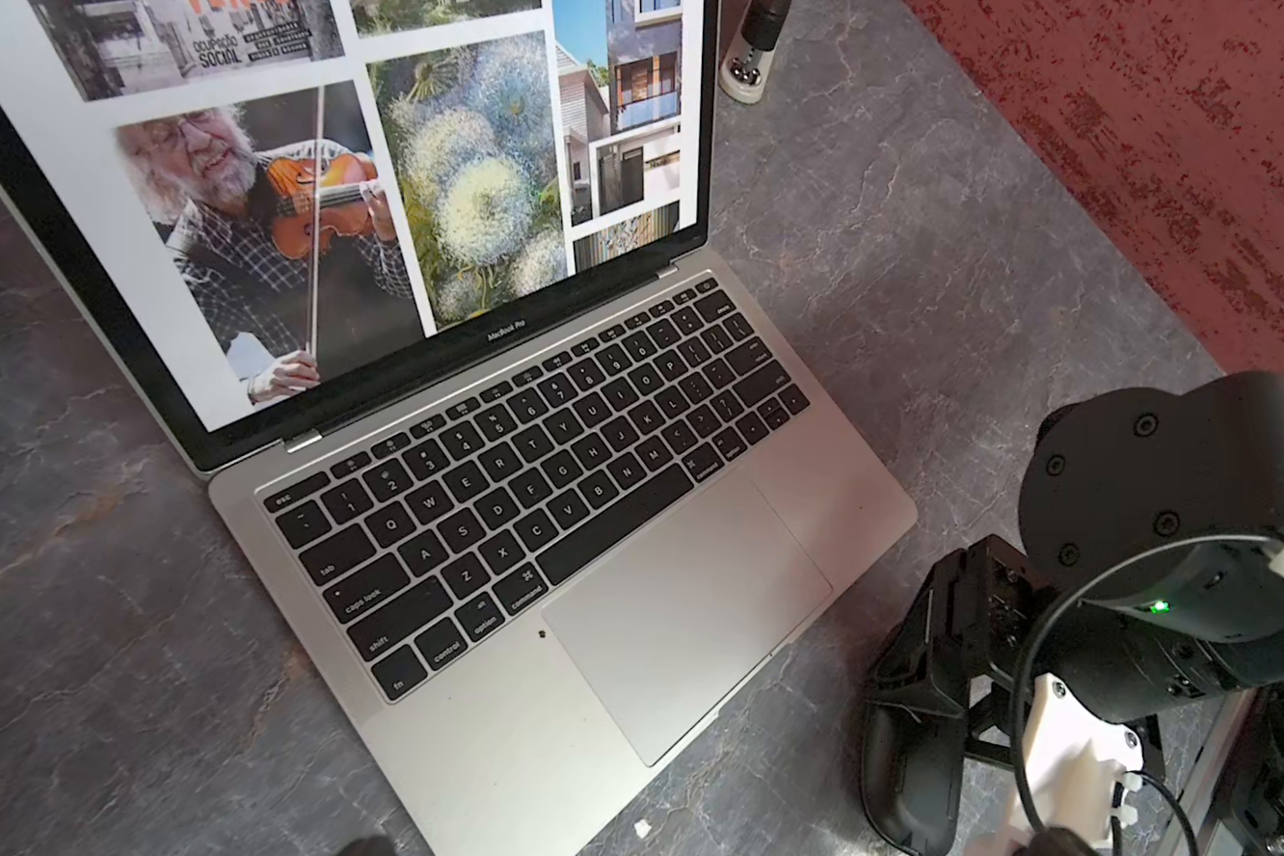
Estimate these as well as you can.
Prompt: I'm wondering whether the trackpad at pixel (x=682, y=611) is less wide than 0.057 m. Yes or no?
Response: no

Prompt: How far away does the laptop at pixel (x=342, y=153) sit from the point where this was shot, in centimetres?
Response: 25.0

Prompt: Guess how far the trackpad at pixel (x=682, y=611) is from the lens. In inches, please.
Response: 12.9

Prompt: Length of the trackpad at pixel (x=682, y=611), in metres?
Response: 0.132

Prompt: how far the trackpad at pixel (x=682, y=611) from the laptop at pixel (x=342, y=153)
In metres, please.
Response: 0.232

